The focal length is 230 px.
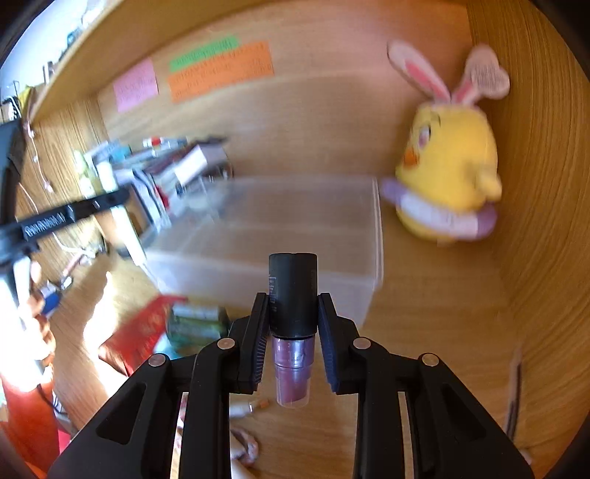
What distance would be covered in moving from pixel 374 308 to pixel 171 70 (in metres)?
0.51

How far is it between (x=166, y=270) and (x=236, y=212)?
0.16 meters

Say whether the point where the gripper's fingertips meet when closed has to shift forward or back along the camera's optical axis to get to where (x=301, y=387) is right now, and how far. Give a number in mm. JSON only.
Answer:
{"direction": "back", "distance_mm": 27}

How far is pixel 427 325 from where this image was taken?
0.18 m

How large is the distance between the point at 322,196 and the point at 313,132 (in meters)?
0.13

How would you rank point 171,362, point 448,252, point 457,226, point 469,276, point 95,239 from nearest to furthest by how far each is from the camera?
point 171,362 < point 457,226 < point 469,276 < point 448,252 < point 95,239

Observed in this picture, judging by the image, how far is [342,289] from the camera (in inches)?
6.46

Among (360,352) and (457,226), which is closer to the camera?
(360,352)

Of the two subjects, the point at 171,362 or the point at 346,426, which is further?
the point at 346,426

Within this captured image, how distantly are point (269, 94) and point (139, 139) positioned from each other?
333mm

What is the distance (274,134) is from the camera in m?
0.36

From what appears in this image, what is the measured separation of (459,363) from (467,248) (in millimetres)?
168

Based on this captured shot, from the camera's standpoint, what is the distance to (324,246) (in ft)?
0.95

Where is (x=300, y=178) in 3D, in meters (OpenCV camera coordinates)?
(0.012, -0.084, 0.284)

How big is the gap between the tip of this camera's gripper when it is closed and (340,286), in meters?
0.05

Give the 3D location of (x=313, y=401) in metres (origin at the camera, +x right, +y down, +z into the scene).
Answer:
(0.019, 0.129, 0.153)

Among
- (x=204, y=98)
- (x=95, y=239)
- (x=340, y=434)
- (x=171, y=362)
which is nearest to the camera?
(x=171, y=362)

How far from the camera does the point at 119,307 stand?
0.26m

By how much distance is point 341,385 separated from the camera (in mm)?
61

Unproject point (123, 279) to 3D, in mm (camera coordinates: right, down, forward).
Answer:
(-277, 59, 300)

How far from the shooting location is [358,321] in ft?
0.64

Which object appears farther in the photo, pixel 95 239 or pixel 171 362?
pixel 95 239

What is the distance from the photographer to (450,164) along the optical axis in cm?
18.1

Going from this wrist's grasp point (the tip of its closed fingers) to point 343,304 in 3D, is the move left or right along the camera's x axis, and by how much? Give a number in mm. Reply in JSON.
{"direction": "right", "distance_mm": 42}

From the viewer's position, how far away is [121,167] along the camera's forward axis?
0.31 metres

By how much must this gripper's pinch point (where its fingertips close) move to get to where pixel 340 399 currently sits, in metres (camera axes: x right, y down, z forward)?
(0.040, 0.090, 0.022)

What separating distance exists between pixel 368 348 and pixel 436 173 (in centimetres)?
21.0
